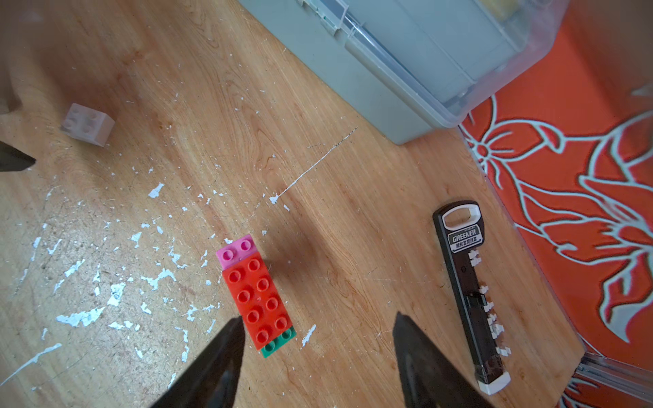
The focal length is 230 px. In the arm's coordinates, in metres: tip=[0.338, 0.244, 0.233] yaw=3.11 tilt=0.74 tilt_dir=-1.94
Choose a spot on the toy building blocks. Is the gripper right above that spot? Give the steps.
Toy building blocks: pixel (257, 300)
Where the gripper would land: (272, 278)
Error right in the picture ≈ -0.022 m
Error up in the picture ≈ -0.005 m
Picture right, in the arm's axes = (cos(yaw), sin(yaw)) = (cos(3.11), sin(3.11)) = (-1.000, 0.032)
Picture up, in the arm's axes = (-sin(yaw), cos(yaw)) = (-0.032, -1.000)
Move = error right × picture right + error up × picture up = -0.022 × (-1.000, 0.032) + (-0.005) × (-0.032, -1.000) = (0.022, 0.004) m
New position = tip + move = (0.338, 0.244) + (0.022, 0.004) = (0.360, 0.248) m
Length of the move = √(0.022² + 0.004²) = 0.022 m
Lined up (within 0.02 m)? 0.022 ≥ 0.02, so no
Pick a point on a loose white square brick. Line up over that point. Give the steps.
Loose white square brick: pixel (87, 124)
Where the gripper would land: (272, 278)
Error right in the picture ≈ -0.213 m
Error up in the picture ≈ 0.155 m
Picture right, in the arm's axes = (cos(yaw), sin(yaw)) = (cos(3.11), sin(3.11)) = (-1.000, 0.032)
Picture up, in the arm's axes = (-sin(yaw), cos(yaw)) = (-0.032, -1.000)
Move = error right × picture right + error up × picture up = -0.213 × (-1.000, 0.032) + 0.155 × (-0.032, -1.000) = (0.208, -0.162) m
New position = tip + move = (0.338, 0.244) + (0.208, -0.162) = (0.546, 0.082) m
Length of the move = √(0.208² + (-0.162)²) = 0.264 m
Lined up before moving (within 0.02 m)? 0.264 ≥ 0.02, so no
